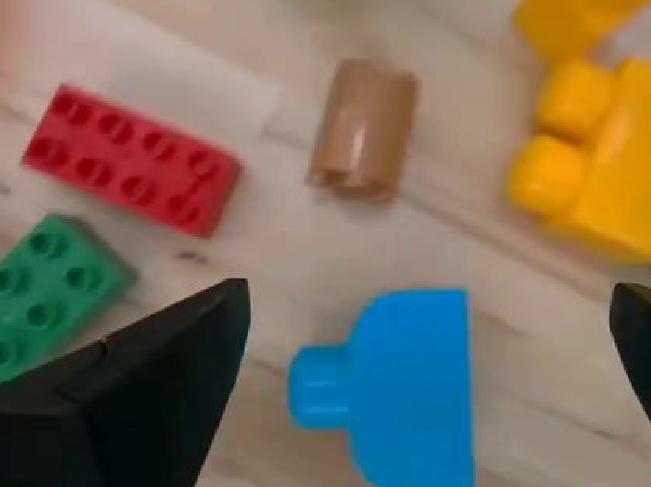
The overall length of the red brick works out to 6.7 cm.
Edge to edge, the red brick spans 3.1 cm.
